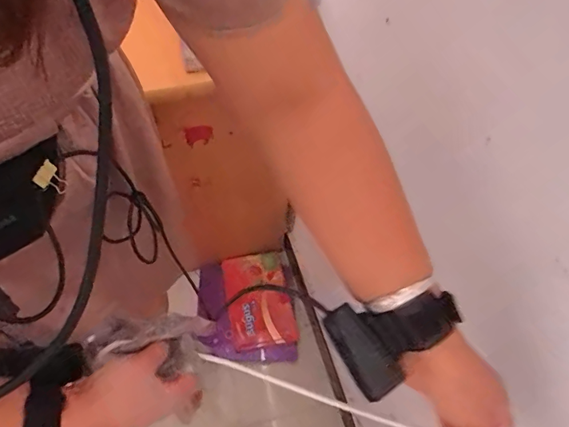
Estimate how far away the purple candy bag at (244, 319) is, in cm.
117.2
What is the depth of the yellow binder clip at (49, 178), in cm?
39.6
